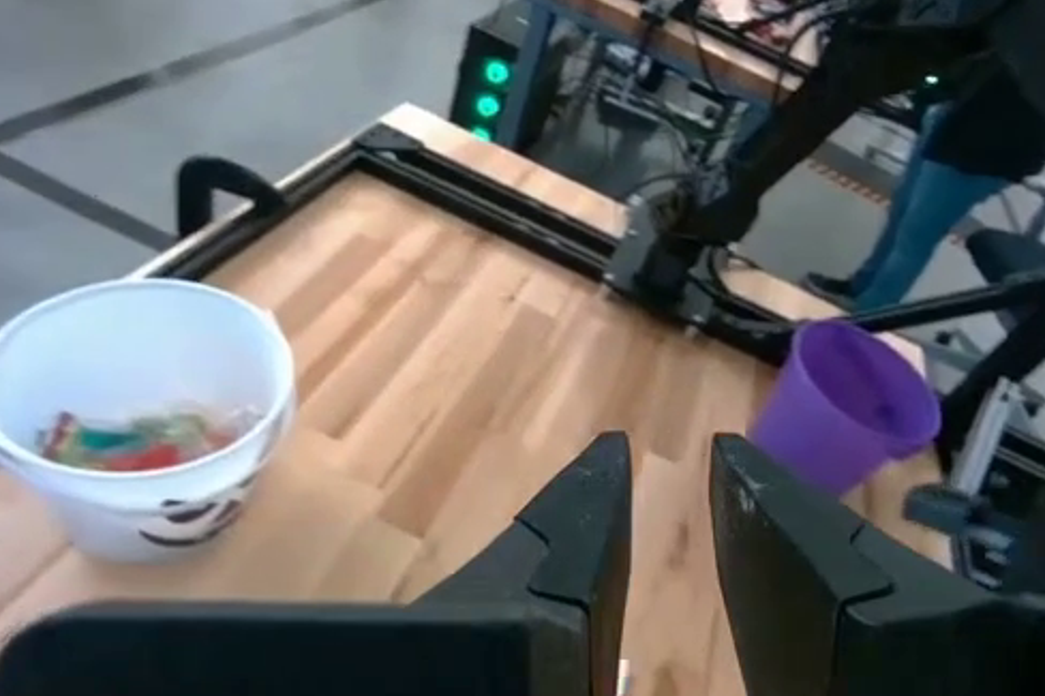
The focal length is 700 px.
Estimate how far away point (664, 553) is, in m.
0.555
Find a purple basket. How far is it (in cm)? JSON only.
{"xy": [853, 425], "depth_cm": 57.8}
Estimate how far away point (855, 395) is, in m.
0.696
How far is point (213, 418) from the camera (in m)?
0.452
